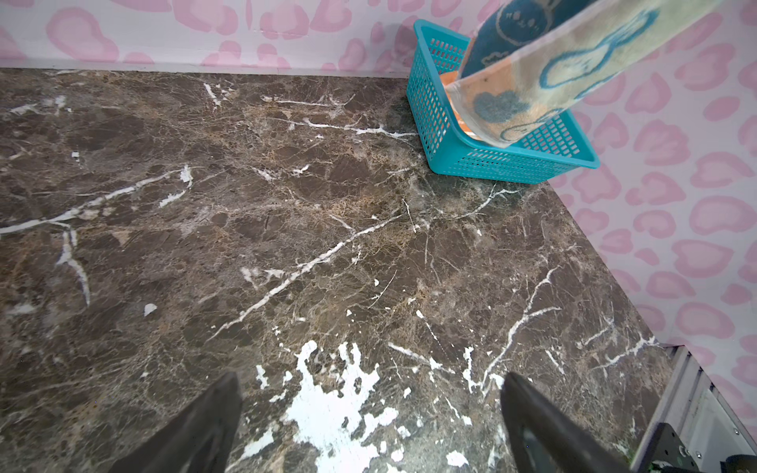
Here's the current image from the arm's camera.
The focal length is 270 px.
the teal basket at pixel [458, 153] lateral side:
right
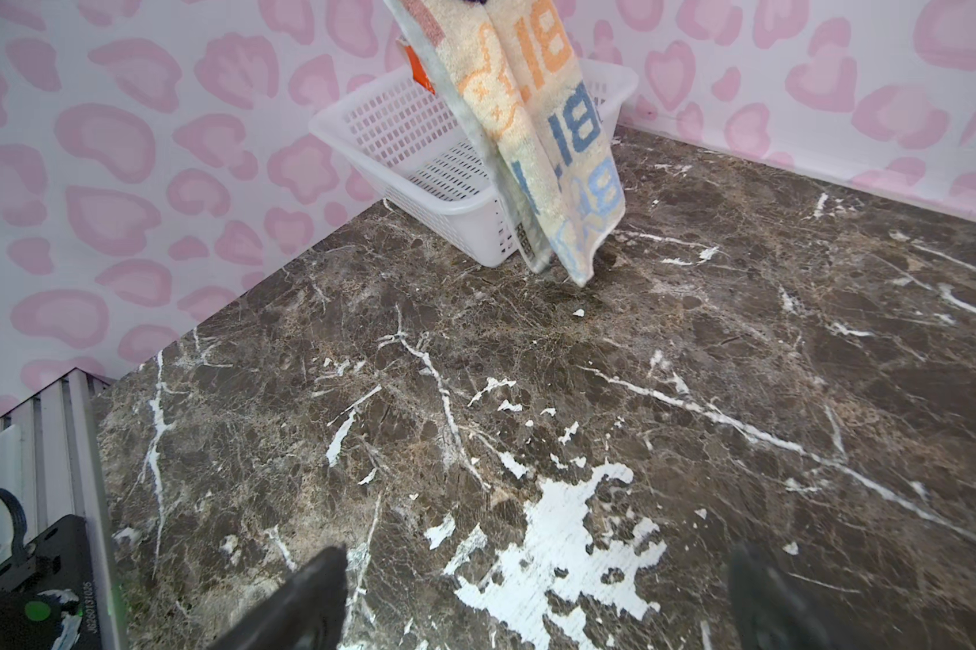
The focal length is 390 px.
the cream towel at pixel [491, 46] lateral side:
left
